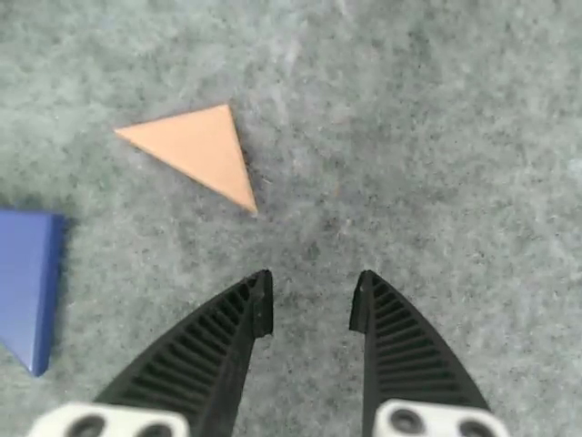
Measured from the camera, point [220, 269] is 13.1 cm away.
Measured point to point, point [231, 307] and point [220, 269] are 2.6 cm apart.
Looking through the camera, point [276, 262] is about 13.3 cm away.
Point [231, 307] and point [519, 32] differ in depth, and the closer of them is point [231, 307].
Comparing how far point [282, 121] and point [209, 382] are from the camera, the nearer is point [209, 382].
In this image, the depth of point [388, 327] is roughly 10.2 cm.
